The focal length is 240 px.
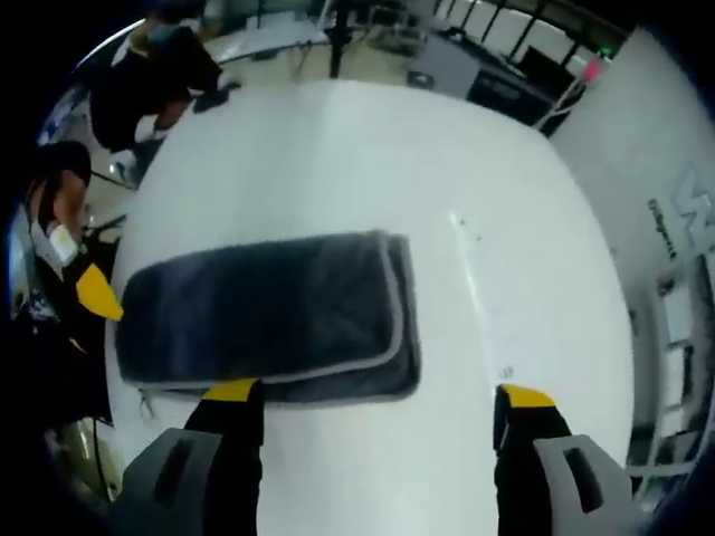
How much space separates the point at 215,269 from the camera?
21.5cm

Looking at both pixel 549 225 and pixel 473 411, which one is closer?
pixel 473 411

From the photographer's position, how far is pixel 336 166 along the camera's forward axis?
327 mm

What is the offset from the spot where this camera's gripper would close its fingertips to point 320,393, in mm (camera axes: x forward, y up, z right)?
(80, -56, -61)

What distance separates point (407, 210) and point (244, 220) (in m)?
0.222

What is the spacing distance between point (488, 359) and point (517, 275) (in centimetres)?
14.7

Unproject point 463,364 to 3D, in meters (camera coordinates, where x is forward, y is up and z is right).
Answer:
(0.261, -0.104, 0.111)

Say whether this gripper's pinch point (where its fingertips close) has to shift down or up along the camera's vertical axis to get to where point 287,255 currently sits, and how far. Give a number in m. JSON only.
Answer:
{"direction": "up", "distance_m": 0.081}

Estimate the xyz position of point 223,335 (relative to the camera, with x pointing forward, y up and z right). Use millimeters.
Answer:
(196, -55, -145)

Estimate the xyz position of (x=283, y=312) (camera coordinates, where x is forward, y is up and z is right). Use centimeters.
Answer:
(21.5, -3.1, -8.5)

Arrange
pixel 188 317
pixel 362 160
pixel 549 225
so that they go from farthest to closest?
pixel 549 225 > pixel 362 160 > pixel 188 317

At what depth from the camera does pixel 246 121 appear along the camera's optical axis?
338 millimetres

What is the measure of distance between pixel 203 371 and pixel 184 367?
1.02 inches

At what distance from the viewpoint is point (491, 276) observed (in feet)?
1.026

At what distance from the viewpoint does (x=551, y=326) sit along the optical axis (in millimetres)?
309

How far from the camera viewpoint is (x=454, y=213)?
0.338 m

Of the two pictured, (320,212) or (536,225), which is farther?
(536,225)

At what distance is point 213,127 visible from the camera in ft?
1.055

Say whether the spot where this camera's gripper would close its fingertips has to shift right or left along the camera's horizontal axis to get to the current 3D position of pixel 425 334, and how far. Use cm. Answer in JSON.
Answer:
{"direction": "right", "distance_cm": 5.0}

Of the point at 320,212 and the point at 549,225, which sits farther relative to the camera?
the point at 549,225

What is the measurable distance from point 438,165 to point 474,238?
15.0cm

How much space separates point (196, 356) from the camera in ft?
0.596

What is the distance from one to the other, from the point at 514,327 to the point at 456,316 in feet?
0.339

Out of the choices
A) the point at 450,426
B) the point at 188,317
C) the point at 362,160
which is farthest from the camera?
the point at 362,160

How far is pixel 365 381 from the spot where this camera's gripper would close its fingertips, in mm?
101

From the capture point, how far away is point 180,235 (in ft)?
0.798

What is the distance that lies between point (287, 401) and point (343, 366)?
0.230ft
